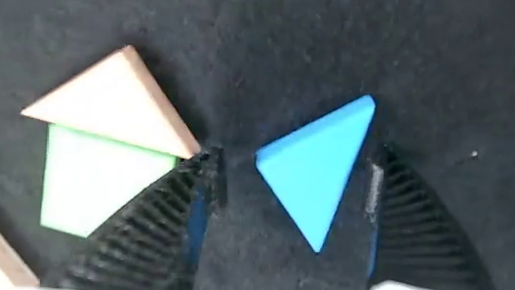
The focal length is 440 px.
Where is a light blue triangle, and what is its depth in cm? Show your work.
Position in the image: (319, 160)
Edge pixels: (269, 144), (348, 176)
Size in the image = √((348 − 269)² + (176 − 144)²) = 85 px
True size ≈ 2.3 cm
Depth = focal length × true size / size in the image = 440 × 2.3 / 85 = 11.9 cm
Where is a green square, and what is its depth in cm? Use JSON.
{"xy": [94, 177], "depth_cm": 12.6}
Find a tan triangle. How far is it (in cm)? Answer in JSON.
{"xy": [113, 103], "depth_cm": 11.7}
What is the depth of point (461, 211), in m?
0.129
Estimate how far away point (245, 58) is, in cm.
11.6
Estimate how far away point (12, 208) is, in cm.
14.1
